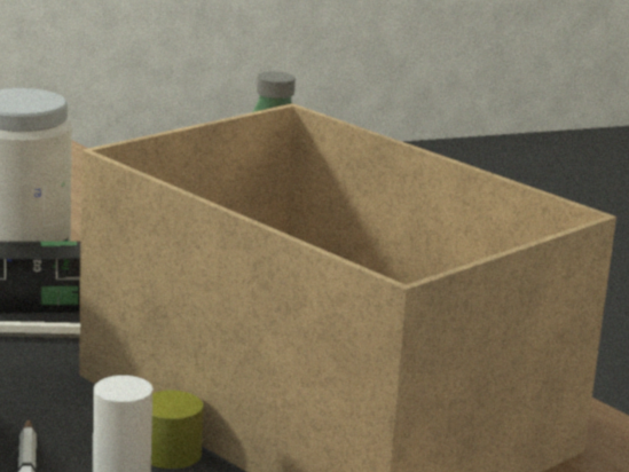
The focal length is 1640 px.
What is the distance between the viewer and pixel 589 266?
1053 millimetres

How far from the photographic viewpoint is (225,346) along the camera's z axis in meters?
1.052

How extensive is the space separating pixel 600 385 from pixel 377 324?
1.893 metres

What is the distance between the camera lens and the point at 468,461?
3.349 ft

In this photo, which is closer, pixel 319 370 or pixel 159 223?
pixel 319 370

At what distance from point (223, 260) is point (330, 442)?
13.4cm

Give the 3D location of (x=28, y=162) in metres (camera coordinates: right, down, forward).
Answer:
(-0.222, -0.057, 1.271)

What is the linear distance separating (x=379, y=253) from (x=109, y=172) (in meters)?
0.224

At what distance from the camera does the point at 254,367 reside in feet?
3.395

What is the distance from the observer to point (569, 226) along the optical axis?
3.546 feet

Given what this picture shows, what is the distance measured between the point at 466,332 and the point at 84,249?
30.3 centimetres

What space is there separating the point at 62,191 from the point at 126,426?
361 millimetres

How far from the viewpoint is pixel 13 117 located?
1.259 m

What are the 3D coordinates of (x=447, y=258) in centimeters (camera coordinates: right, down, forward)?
(9.4, 1.6, 116.6)

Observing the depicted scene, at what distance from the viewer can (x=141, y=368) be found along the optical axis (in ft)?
3.684

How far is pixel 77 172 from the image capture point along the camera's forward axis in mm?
1592

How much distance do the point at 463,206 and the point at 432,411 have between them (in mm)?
211

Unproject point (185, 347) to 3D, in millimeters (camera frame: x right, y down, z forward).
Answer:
(-85, 74, 1083)

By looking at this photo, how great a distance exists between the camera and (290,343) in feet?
3.298
